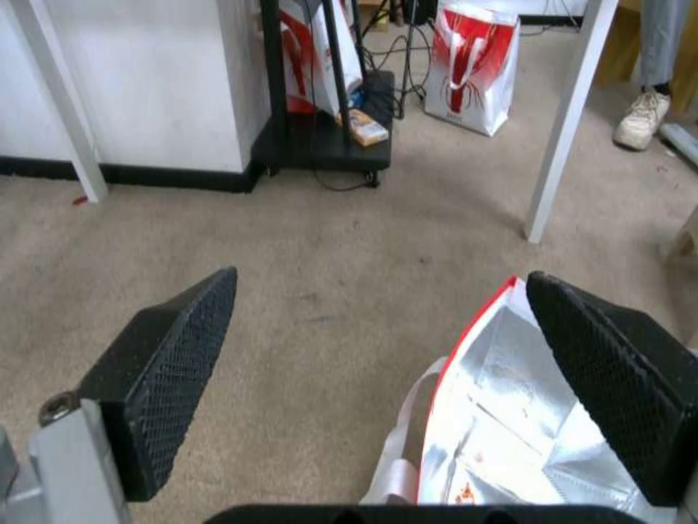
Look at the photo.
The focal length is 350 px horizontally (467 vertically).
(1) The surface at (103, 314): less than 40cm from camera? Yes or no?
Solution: No.
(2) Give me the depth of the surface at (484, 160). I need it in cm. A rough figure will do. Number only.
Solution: 119
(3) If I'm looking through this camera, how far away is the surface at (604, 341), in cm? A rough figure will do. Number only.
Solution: 9
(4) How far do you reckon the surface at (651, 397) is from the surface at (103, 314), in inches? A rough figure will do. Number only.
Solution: 35
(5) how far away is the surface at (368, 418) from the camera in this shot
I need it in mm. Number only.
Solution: 585
